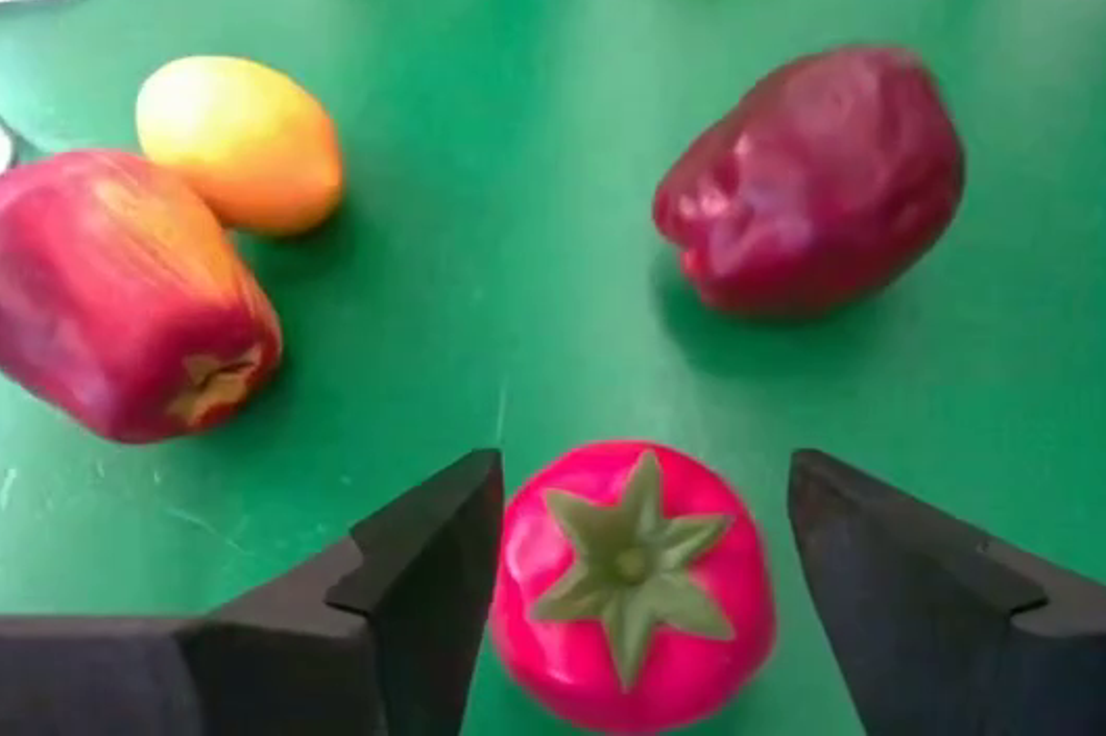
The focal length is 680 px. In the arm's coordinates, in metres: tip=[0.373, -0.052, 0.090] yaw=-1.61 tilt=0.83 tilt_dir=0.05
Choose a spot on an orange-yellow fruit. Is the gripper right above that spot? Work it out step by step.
Orange-yellow fruit: pixel (234, 124)
Going straight down, the gripper lands at: (658, 536)
Error right in the image: about -0.131 m
Error up in the image: about 0.137 m
Image right, in the arm's axes = (cos(yaw), sin(yaw)) = (cos(-1.61), sin(-1.61)) = (-0.039, -0.999)
Image up, in the arm's axes = (-sin(yaw), cos(yaw)) = (0.999, -0.039)
Move = error right * image right + error up * image up = -0.131 * (-0.039, -0.999) + 0.137 * (0.999, -0.039) = (0.142, 0.126) m
Goal = tip + move = (0.373, -0.052) + (0.142, 0.126) = (0.515, 0.074) m
Length of the move = sqrt(0.142^2 + 0.126^2) = 0.190 m
Lined up (within 0.02 m)? 0.190 >= 0.02, so no
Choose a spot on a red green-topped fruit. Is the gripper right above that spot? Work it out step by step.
Red green-topped fruit: pixel (633, 607)
Going straight down, the gripper lands at: (658, 536)
Error right in the image: about -0.005 m
Error up in the image: about -0.014 m
Image right, in the arm's axes = (cos(yaw), sin(yaw)) = (cos(-1.61), sin(-1.61)) = (-0.039, -0.999)
Image up, in the arm's axes = (-sin(yaw), cos(yaw)) = (0.999, -0.039)
Move = error right * image right + error up * image up = -0.005 * (-0.039, -0.999) + (-0.014) * (0.999, -0.039) = (-0.014, 0.006) m
Goal = tip + move = (0.373, -0.052) + (-0.014, 0.006) = (0.359, -0.046) m
Length of the move = sqrt((-0.014)^2 + 0.006^2) = 0.015 m
Lined up (within 0.02 m)? 0.015 < 0.02, so yes
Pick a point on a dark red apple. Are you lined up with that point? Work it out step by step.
Dark red apple: pixel (113, 307)
Going straight down, the gripper lands at: (658, 536)
Error right in the image: about -0.141 m
Error up in the image: about 0.062 m
Image right, in the arm's axes = (cos(yaw), sin(yaw)) = (cos(-1.61), sin(-1.61)) = (-0.039, -0.999)
Image up, in the arm's axes = (-sin(yaw), cos(yaw)) = (0.999, -0.039)
Move = error right * image right + error up * image up = -0.141 * (-0.039, -0.999) + 0.062 * (0.999, -0.039) = (0.067, 0.138) m
Goal = tip + move = (0.373, -0.052) + (0.067, 0.138) = (0.440, 0.086) m
Length of the move = sqrt(0.067^2 + 0.138^2) = 0.153 m
Lined up (within 0.02 m)? 0.153 >= 0.02, so no
